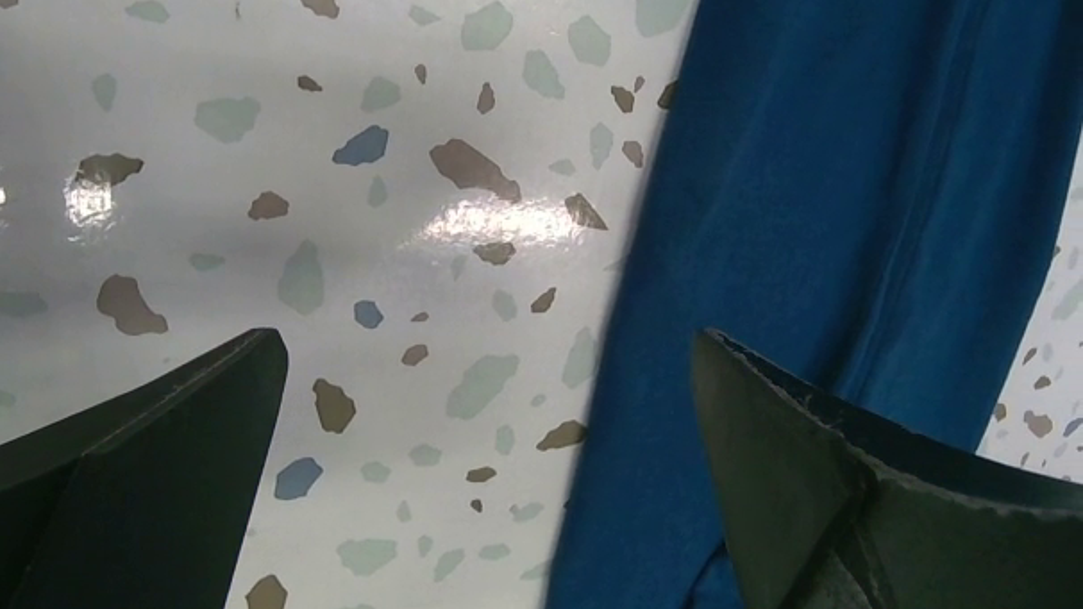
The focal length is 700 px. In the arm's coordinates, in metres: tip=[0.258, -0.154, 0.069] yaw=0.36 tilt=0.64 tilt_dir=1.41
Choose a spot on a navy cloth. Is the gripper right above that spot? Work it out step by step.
Navy cloth: pixel (862, 172)
Spot straight below the gripper: (418, 252)
Gap right in the image ≈ 0.157 m
Gap up in the image ≈ 0.015 m
Image right, in the arm's axes = (cos(yaw), sin(yaw)) = (cos(0.36), sin(0.36)) = (0.936, 0.352)
Image up, in the arm's axes = (-sin(yaw), cos(yaw)) = (-0.352, 0.936)
Move = gap right × image right + gap up × image up = 0.157 × (0.936, 0.352) + 0.015 × (-0.352, 0.936) = (0.142, 0.069) m
New position = tip + move = (0.258, -0.154) + (0.142, 0.069) = (0.400, -0.085) m
Distance to move = √(0.142² + 0.069²) = 0.158 m
Lined up (within 0.02 m)? 0.158 ≥ 0.02, so no
